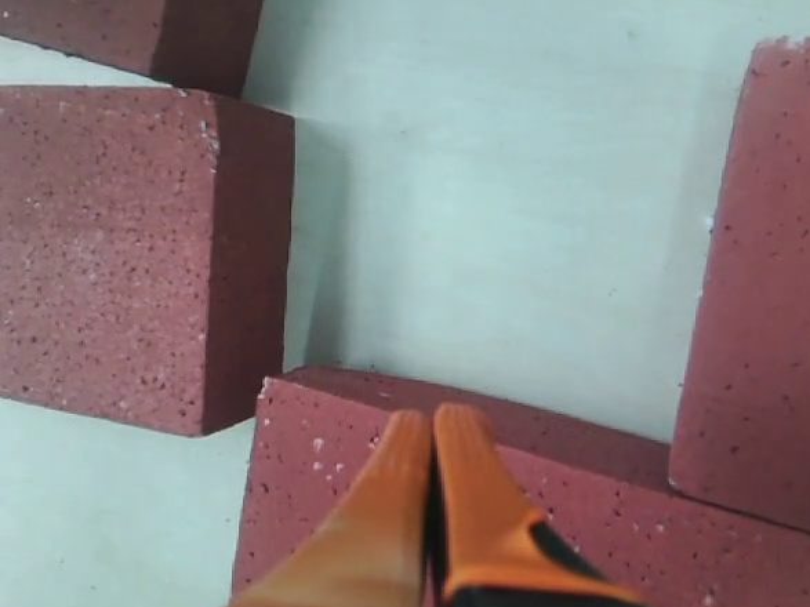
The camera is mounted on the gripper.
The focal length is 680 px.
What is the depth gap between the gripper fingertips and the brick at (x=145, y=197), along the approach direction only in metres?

In the gripper's forward direction, the gap from the tips to the brick at (x=145, y=197) measures 0.129m.

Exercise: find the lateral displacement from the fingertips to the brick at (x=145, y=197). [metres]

The off-center distance of the brick at (x=145, y=197) from the gripper centerline is 0.099m left.

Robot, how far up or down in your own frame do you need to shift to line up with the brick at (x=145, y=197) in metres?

The gripper's vertical error to the brick at (x=145, y=197), expressed in its own frame, is 0.016m up.

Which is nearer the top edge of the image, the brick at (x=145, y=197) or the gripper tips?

The brick at (x=145, y=197) is closer to the top edge than the gripper tips.

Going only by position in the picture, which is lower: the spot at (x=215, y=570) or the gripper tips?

The spot at (x=215, y=570) is lower in the picture.

